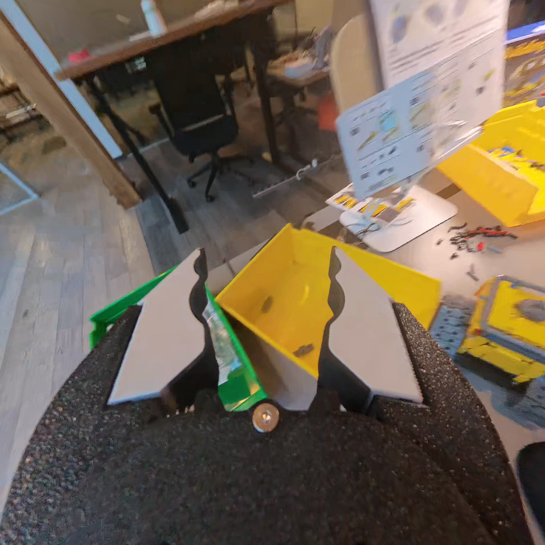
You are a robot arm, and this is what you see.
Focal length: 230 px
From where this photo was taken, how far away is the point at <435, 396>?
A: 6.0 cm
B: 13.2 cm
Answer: A
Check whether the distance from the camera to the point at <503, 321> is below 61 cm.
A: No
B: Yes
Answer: B
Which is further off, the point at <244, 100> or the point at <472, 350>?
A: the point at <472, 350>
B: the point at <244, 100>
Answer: B
